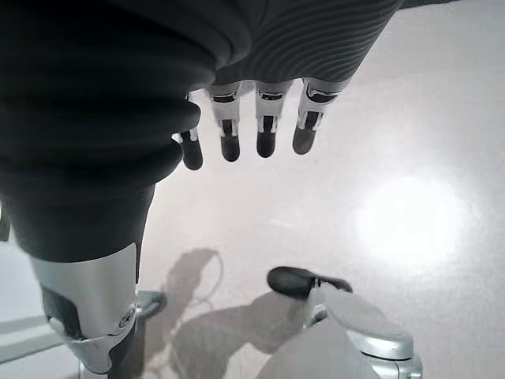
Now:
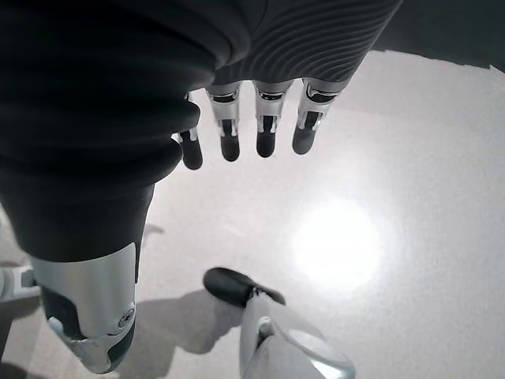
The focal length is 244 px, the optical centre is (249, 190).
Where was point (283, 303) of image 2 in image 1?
[349, 290]
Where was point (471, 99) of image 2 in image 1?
out of view
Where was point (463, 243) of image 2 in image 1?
out of view
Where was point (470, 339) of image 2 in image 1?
out of view
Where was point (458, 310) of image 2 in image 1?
out of view
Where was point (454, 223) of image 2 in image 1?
out of view
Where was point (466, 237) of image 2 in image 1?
out of view
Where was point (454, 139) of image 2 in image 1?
out of view
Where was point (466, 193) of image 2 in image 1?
out of view
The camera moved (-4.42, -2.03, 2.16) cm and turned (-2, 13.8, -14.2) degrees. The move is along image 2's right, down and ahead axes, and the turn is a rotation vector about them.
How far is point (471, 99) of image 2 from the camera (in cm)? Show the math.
In image 1: out of view, so can't triangulate
Estimated depth ≈ 58.0 cm
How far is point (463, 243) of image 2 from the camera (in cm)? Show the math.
In image 1: out of view, so can't triangulate
Estimated depth ≈ 52.9 cm
